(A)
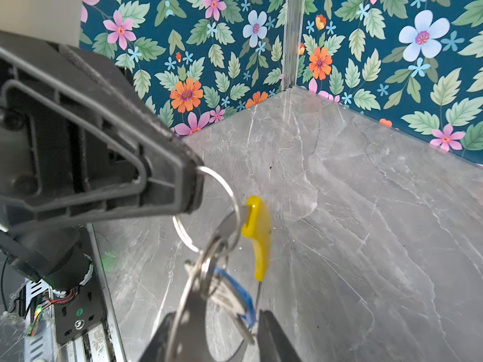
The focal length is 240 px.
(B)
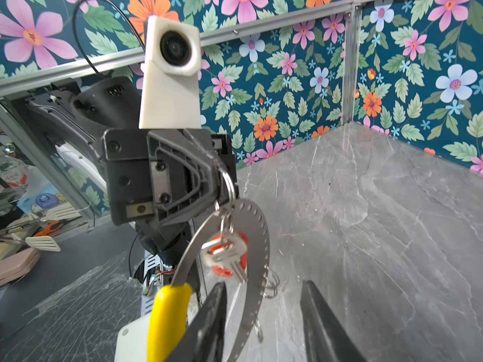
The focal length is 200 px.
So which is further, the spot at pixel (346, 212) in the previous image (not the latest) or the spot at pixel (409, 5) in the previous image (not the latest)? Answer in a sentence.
Ranking the spot at pixel (346, 212) in the previous image (not the latest) and the spot at pixel (409, 5) in the previous image (not the latest) by depth, the farther comes out as the spot at pixel (409, 5) in the previous image (not the latest).
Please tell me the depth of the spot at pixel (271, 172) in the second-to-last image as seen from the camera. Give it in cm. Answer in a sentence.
The depth at the spot at pixel (271, 172) in the second-to-last image is 55.8 cm.
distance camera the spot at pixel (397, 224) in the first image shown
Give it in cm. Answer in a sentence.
The depth at the spot at pixel (397, 224) in the first image shown is 44.8 cm.
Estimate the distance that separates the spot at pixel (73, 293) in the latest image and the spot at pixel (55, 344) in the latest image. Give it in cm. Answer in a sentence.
Going straight from the spot at pixel (73, 293) in the latest image to the spot at pixel (55, 344) in the latest image covers 9.7 cm.
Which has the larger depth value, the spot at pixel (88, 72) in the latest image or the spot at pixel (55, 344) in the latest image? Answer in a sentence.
When the spot at pixel (88, 72) in the latest image and the spot at pixel (55, 344) in the latest image are compared by camera distance, the farther is the spot at pixel (88, 72) in the latest image.
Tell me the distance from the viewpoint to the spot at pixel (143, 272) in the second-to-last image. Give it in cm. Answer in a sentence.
Looking through the camera, the spot at pixel (143, 272) in the second-to-last image is about 40.3 cm away.
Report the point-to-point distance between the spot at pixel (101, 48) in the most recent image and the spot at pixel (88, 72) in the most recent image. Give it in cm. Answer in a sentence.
The distance separating the spot at pixel (101, 48) in the most recent image and the spot at pixel (88, 72) in the most recent image is roughly 6.5 cm.
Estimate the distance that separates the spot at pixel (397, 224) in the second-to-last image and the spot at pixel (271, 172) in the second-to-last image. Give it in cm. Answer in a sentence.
A straight line from the spot at pixel (397, 224) in the second-to-last image to the spot at pixel (271, 172) in the second-to-last image would be 24.5 cm long.
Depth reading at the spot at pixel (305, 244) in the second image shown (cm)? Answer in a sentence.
From where the picture was taken, the spot at pixel (305, 244) in the second image shown is about 44.5 cm away.
